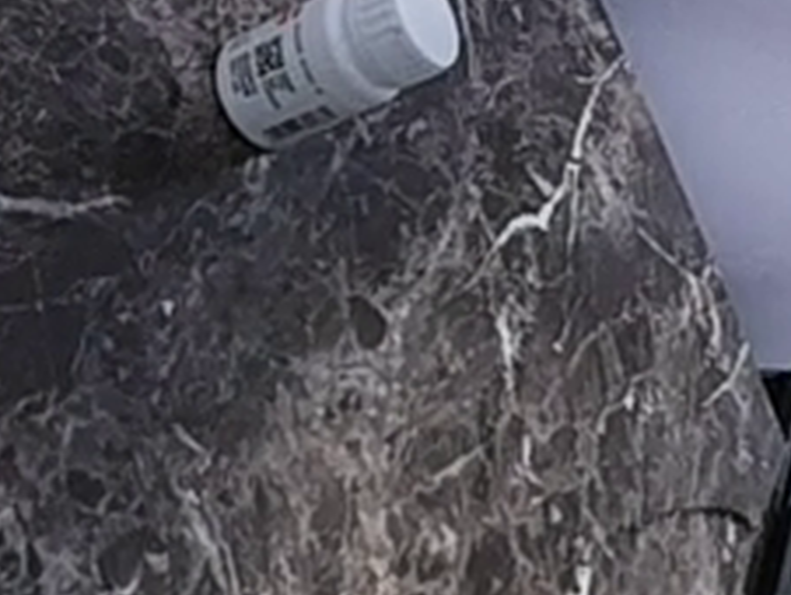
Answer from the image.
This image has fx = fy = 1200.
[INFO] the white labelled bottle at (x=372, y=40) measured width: 3.1 cm.
